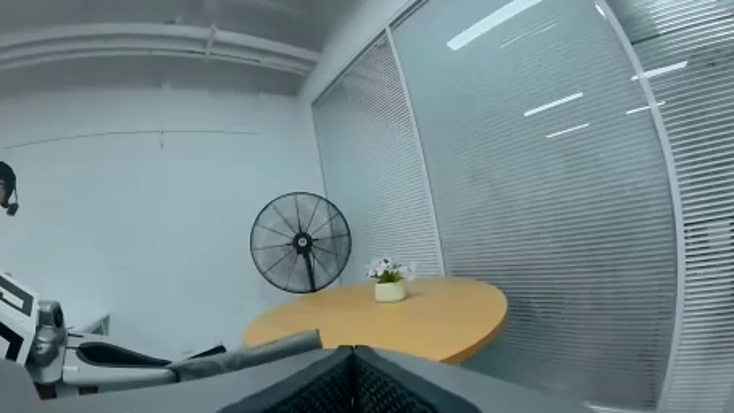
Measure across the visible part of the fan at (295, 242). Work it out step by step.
True size ≈ 79.2 cm
Edges: (250, 242), (350, 242)
Size in the image = 350 − 250 = 100 px
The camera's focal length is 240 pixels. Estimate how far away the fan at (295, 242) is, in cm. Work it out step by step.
Distance from the camera = focal length × true size ÷ size in the image = 240 × 79.2 ÷ 100 = 190.1 cm
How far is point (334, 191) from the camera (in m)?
2.131
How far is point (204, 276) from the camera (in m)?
1.794
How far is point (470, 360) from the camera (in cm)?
122.6
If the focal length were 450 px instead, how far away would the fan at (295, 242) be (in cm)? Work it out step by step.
Distance from the camera = focal length × true size ÷ size in the image = 450 × 79.2 ÷ 100 = 356.4 cm
